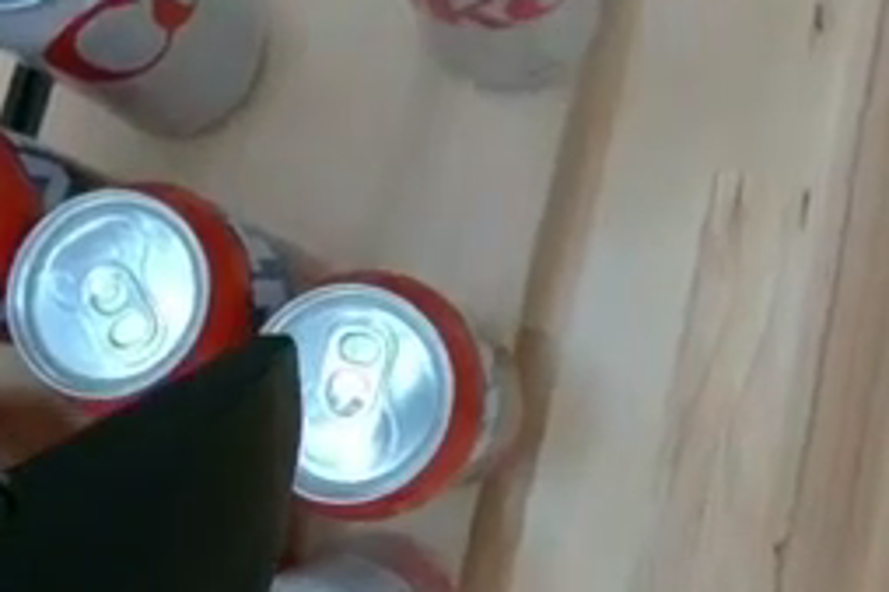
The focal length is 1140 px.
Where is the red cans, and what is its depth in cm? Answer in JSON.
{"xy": [127, 306], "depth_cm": 29.6}
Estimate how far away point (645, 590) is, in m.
0.429
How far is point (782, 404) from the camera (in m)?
0.439
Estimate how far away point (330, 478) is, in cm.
28.3
